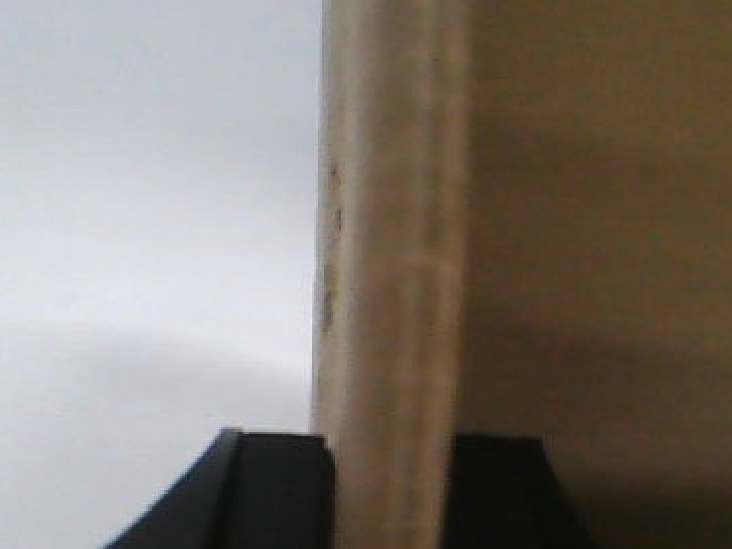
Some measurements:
The distance of the box at (704, 256) from pixel (376, 165) is about 27.0 cm.
The additional distance from the camera to pixel (43, 9), beyond the box at (704, 256), is 7.6 cm.
Out of pixel (576, 505) and pixel (238, 298), the one further from the camera is pixel (238, 298).
